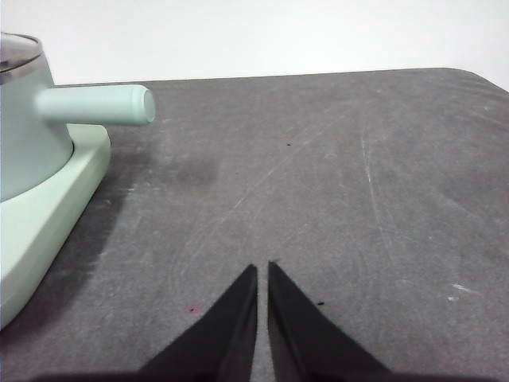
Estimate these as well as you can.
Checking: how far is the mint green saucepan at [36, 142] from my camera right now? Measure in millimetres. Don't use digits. two hundred seventy-four millimetres
